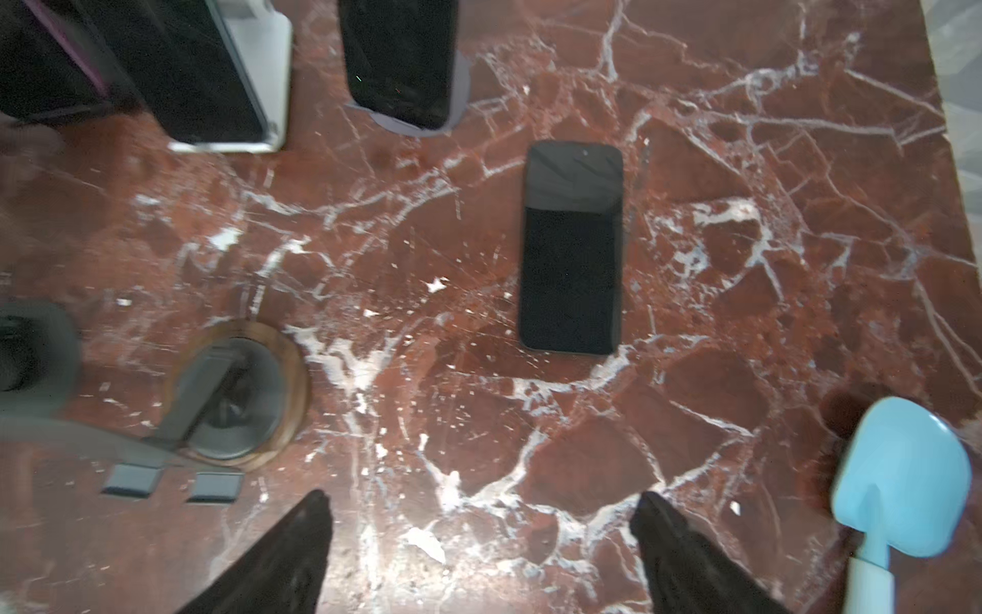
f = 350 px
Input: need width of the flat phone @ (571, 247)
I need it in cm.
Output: The span of the flat phone @ (571, 247) from edge to edge is 7.3cm.
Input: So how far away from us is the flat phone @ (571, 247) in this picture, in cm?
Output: The distance from the camera to the flat phone @ (571, 247) is 24.8cm.
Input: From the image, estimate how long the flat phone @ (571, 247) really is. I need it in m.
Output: The estimate for the length of the flat phone @ (571, 247) is 0.147m.
